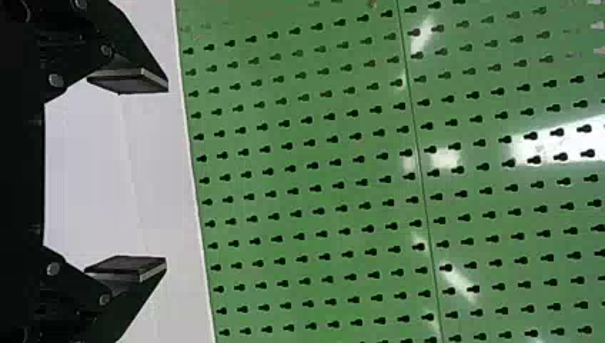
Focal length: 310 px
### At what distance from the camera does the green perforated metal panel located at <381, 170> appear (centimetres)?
It's 65.1 cm away.

